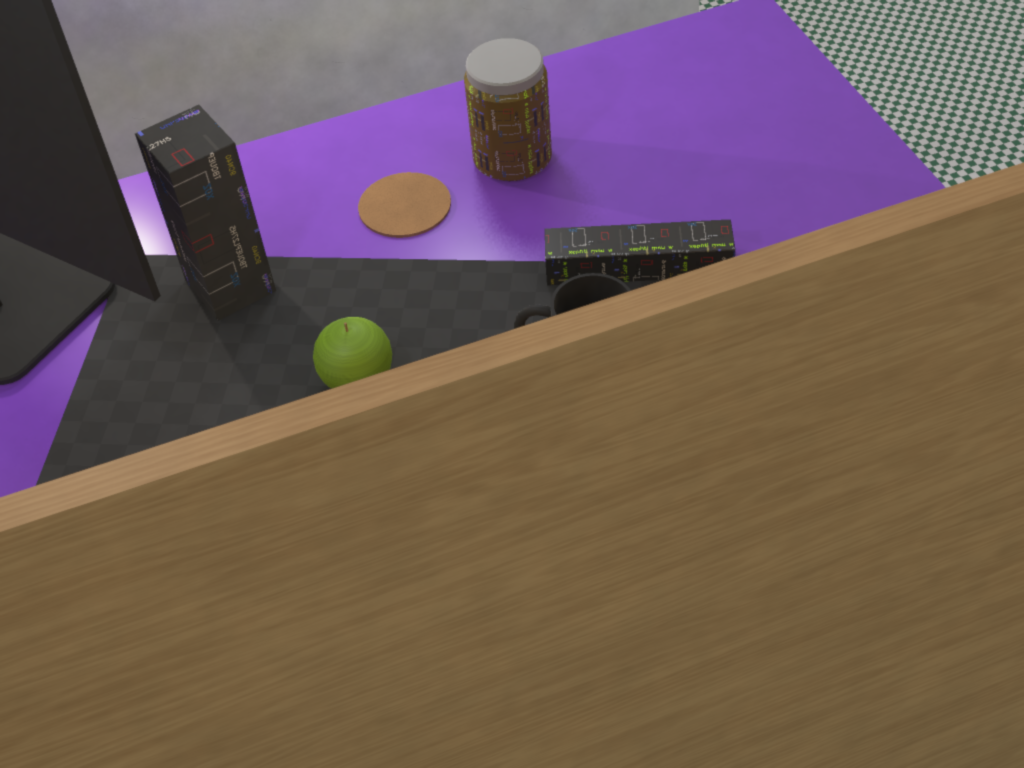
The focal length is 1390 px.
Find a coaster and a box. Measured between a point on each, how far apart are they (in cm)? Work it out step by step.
Coaster: pixel (404, 205), depth ≈ 147.1 cm
Box: pixel (637, 249), depth ≈ 135.6 cm
Difference in the image plane ≈ 24.3 cm
Depth difference = 147.1 − 135.6 = 11.5 cm
Distance = √(difference in the image plane² + depth difference²) = √(24.3² + 11.5²) = 26.9 cm
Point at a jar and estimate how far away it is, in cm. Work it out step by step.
Location: (508, 109)
Opposite edges: (503, 38), (511, 180)
Size in the image = √((511 − 503)² + (180 − 38)²) = 142 px
True size ≈ 14.6 cm
Depth = focal length × true size / size in the image = 1390 × 14.6 / 142 = 142.9 cm
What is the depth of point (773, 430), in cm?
80.6
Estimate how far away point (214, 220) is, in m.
1.300
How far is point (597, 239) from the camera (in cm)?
136.9
